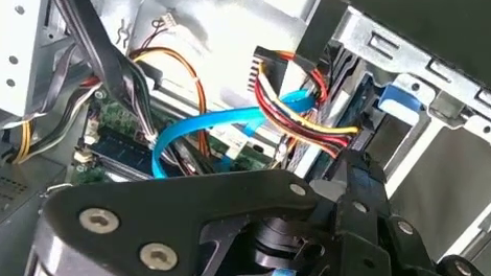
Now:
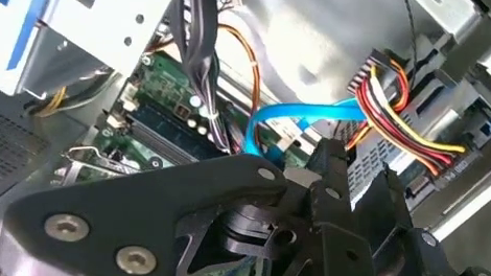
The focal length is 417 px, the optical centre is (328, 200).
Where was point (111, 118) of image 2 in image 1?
[77, 154]
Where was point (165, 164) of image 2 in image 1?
hidden
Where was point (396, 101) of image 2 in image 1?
[317, 96]
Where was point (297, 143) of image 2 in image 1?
[259, 149]
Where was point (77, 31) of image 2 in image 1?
out of view
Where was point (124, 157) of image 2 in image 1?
hidden
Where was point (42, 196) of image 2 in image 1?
on the gripper
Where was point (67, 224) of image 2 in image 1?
on the gripper
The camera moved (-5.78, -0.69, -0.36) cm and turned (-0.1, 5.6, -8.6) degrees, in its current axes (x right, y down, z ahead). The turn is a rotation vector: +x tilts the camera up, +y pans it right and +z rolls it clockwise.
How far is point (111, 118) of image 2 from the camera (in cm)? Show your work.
Same point in image 1: (77, 154)
Lens distortion: small
With the camera's turn undone = (77, 154) rotated by (0.1, -5.6, 8.6) degrees = (29, 107)
Parallax in x = 29 - 111 = -82 px
Pixels from centre = 29 - 328 = -299 px
Depth = (focal length * move right - pixels from centre * move ahead) / parallax = (417 * (-5.78) - (-299) * (-0.36)) / (-82) = (-2410.26 - 107.64) / (-82) = -2517.9 / (-82) = 30.7 cm
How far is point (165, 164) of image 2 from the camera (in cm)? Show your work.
Same point in image 1: hidden, so can't triangulate
Depth by eye: about 34.5 cm
